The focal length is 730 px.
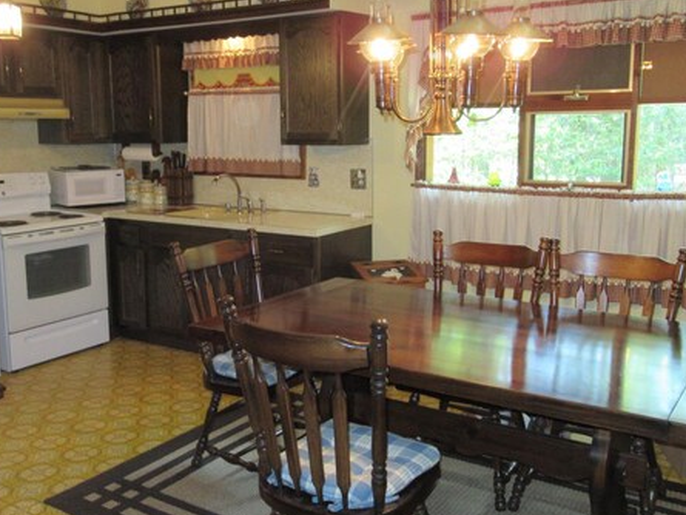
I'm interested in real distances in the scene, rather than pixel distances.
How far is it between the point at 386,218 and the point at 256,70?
1.40m

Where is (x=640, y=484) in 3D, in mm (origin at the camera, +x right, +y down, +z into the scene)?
(898, 686, 2239)

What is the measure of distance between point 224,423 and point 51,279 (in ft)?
5.57

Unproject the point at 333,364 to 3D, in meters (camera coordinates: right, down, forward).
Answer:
(-0.02, 0.27, 1.82)

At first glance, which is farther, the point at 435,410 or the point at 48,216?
the point at 48,216

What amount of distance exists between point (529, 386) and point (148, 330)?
3570 mm

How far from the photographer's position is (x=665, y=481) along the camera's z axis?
3.07 meters

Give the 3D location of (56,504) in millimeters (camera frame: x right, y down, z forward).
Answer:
(-1144, 986, 2889)

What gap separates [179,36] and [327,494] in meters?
3.83

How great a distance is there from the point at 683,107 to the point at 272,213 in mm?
2610

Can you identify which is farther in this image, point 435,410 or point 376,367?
point 435,410

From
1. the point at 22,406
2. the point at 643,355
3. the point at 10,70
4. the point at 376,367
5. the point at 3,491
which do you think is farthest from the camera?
the point at 10,70

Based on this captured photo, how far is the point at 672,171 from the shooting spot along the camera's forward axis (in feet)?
12.5

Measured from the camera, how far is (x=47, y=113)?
15.9 feet

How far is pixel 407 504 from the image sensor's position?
2074 millimetres

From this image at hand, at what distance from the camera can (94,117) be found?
5.28m

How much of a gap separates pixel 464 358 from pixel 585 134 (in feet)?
7.43

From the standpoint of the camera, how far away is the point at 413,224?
453cm

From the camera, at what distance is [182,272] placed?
304 centimetres

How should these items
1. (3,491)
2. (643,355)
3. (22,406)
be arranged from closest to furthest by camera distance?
(643,355)
(3,491)
(22,406)

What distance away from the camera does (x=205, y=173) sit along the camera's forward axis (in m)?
5.38

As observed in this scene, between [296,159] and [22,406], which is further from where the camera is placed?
[296,159]

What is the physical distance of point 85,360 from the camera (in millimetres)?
4701
